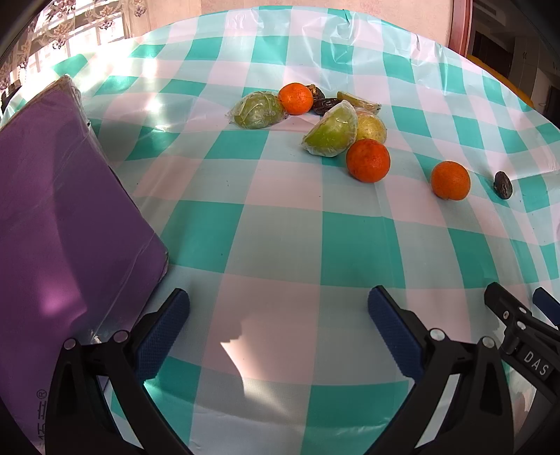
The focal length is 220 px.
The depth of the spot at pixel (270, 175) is 17.8 cm.
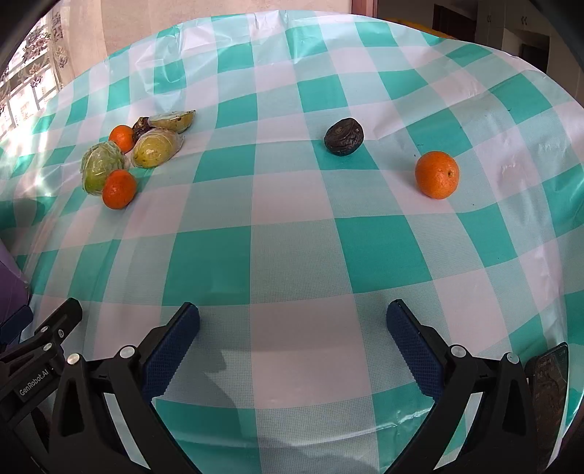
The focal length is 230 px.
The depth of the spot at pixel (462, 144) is 15.6 cm.
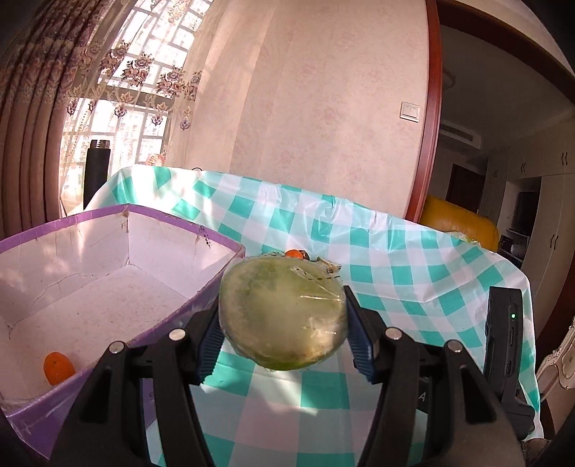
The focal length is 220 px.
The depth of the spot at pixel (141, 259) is 32.8 cm.
